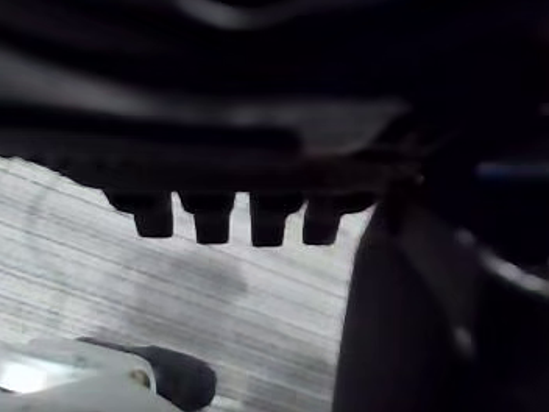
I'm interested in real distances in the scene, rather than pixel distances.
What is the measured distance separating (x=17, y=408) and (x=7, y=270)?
391mm

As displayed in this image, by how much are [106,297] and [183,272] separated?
0.094 metres

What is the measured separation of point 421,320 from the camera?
0.193 ft

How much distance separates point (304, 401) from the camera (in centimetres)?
56.6

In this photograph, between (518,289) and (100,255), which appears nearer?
(518,289)

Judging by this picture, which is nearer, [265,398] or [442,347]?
[442,347]

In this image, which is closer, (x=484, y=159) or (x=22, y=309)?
(x=484, y=159)

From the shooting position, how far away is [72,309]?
0.509 m

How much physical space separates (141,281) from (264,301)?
0.514 feet

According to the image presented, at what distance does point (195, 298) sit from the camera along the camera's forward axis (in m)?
0.555

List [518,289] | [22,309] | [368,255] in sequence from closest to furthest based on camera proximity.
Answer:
[518,289] < [368,255] < [22,309]

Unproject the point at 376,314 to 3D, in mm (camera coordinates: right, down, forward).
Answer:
(14, 15, 65)

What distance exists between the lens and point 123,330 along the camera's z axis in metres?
0.518

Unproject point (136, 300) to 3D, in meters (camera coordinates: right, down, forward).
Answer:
(-0.162, 0.112, 0.532)

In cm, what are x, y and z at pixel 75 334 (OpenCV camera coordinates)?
(-22.5, 14.6, 50.1)

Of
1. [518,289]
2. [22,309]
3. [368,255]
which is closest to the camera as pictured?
[518,289]

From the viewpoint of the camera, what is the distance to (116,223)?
0.550m

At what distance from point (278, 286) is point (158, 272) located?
6.12 inches

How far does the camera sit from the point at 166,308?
1.773 feet

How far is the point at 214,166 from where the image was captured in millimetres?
70

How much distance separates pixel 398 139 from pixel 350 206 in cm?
4.5

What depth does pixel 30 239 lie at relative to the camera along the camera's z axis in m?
0.518
